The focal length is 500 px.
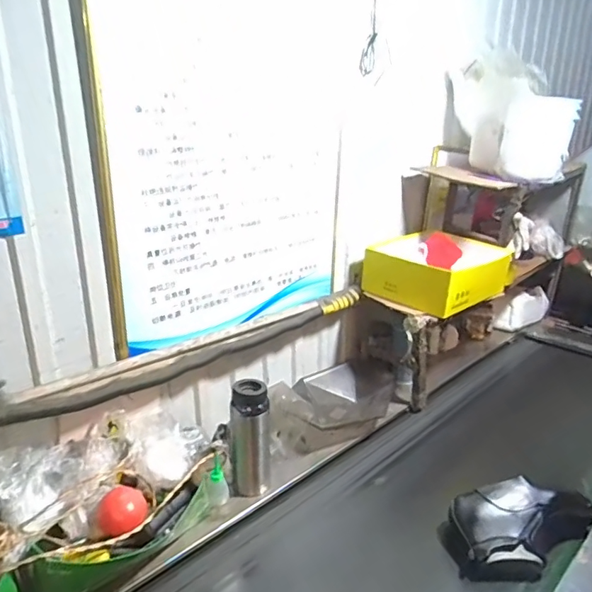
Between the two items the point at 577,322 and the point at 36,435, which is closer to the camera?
the point at 36,435

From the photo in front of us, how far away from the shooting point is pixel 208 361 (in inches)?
42.32

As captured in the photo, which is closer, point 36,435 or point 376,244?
point 36,435

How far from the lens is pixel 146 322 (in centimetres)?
96.2

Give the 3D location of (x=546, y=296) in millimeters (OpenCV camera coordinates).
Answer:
(834, 1, 1672)

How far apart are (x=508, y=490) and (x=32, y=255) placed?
92.7 cm

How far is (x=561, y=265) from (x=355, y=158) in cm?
84.6

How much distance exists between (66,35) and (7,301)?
40.3 centimetres

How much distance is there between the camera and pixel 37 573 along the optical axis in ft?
2.45

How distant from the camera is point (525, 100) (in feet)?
4.09

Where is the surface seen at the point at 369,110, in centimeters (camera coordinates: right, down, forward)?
(17.7, -44.8, 121.5)

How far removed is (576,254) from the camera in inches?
61.58

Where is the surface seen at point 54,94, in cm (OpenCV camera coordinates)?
(-35.4, -29.6, 73.7)

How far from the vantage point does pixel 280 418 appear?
114.9 centimetres

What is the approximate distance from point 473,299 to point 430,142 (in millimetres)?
476

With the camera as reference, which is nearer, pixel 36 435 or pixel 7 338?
pixel 7 338

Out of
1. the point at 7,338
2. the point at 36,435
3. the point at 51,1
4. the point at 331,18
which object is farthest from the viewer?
the point at 331,18

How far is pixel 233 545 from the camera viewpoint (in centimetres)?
101.1

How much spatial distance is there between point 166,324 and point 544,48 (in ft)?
4.96

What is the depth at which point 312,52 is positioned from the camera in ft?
3.47

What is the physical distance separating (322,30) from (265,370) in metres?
0.78

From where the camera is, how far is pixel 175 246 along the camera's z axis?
956 millimetres

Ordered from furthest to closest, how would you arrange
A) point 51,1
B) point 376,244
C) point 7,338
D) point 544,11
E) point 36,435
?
point 544,11, point 376,244, point 36,435, point 7,338, point 51,1
